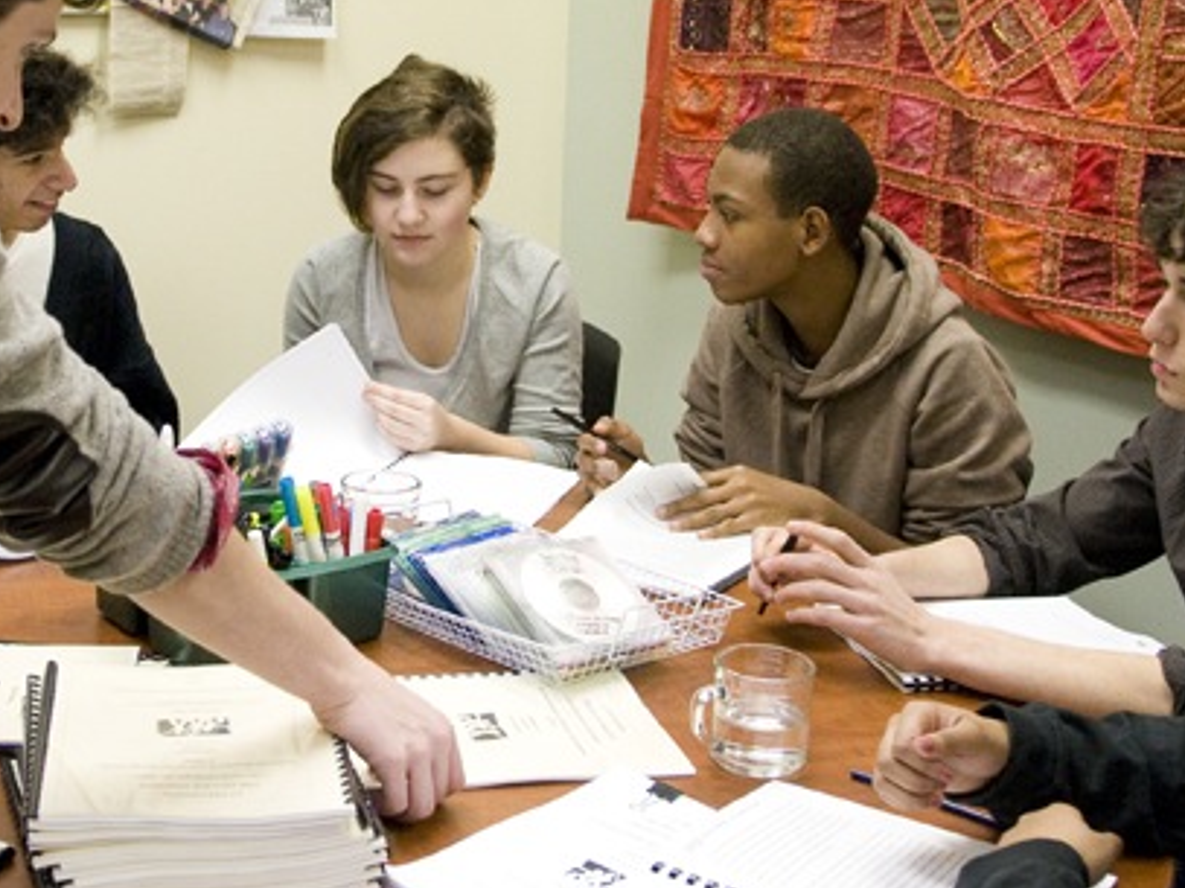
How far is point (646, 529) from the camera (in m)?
1.872
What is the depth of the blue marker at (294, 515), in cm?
161.9
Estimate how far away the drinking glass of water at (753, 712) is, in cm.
136.1
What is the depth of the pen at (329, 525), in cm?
165.8
